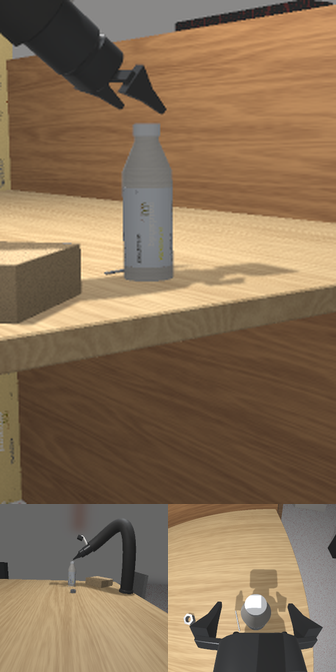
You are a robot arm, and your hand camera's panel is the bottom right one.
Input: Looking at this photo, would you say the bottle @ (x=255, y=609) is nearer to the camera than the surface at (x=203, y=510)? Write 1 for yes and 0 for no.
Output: 1
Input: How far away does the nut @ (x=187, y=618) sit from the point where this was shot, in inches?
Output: 12.1 in
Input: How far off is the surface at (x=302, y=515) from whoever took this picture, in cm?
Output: 204.7 cm
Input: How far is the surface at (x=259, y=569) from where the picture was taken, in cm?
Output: 37.3 cm
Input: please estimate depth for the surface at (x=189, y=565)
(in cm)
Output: 39.7 cm
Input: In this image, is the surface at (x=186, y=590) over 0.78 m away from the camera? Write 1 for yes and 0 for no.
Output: 0
